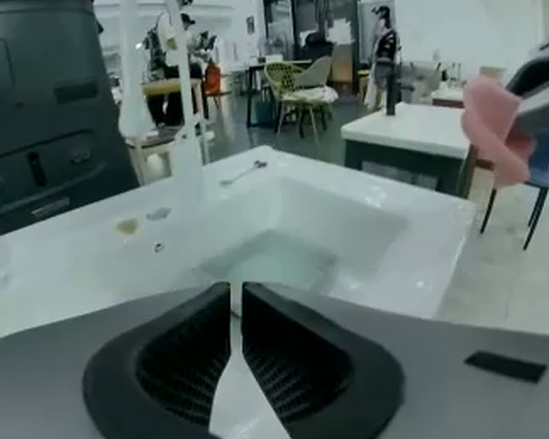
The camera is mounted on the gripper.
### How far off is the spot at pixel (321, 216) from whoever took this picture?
0.498 metres.

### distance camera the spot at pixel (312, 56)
3.227 metres.

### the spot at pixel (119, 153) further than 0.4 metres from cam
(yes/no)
Yes.

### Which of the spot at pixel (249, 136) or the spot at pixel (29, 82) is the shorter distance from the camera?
The spot at pixel (29, 82).

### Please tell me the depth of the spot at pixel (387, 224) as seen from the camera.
0.406 metres.

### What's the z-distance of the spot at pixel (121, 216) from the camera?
0.405 metres.

